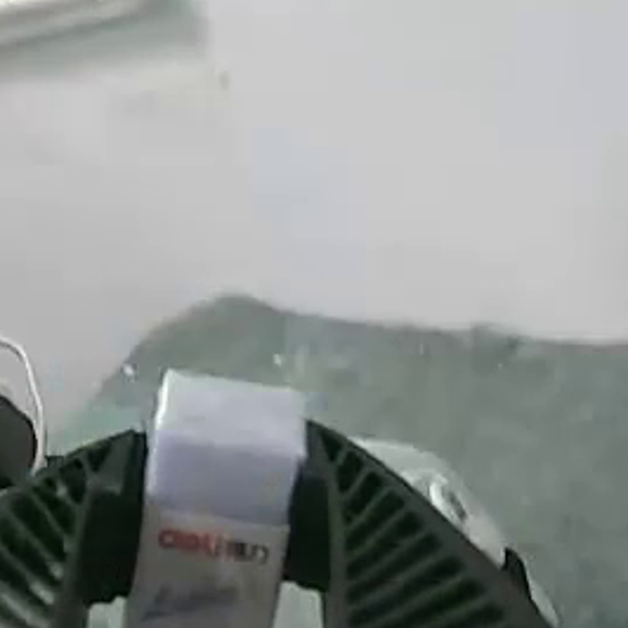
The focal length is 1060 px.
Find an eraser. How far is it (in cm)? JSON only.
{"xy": [206, 596], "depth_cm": 12.1}
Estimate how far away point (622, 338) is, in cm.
55.0
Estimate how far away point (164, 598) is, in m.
0.12
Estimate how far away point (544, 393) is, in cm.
53.6
